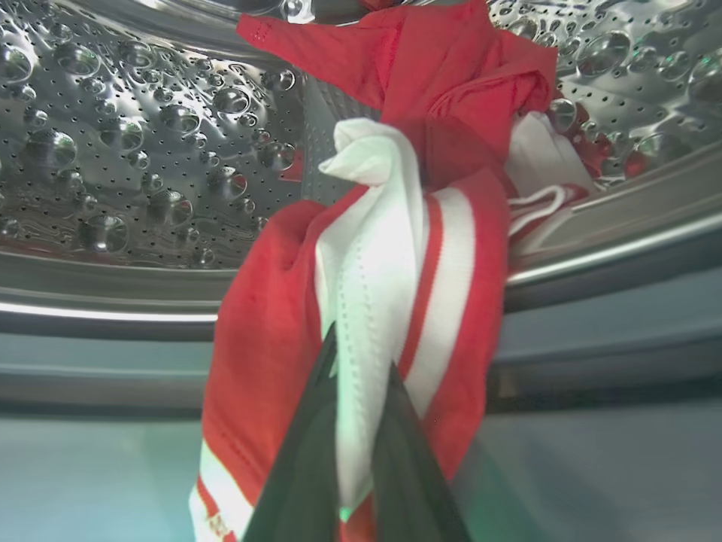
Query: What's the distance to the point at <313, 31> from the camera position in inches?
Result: About 7.9 inches
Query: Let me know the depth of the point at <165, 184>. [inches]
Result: About 8.8 inches
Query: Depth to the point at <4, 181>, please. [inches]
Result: About 7.3 inches
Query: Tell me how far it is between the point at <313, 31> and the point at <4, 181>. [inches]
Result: About 7.3 inches
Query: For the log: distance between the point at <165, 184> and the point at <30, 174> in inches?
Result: About 2.8 inches
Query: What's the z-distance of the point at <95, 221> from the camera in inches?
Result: About 7.9 inches
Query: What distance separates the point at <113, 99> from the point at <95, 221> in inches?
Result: About 3.4 inches
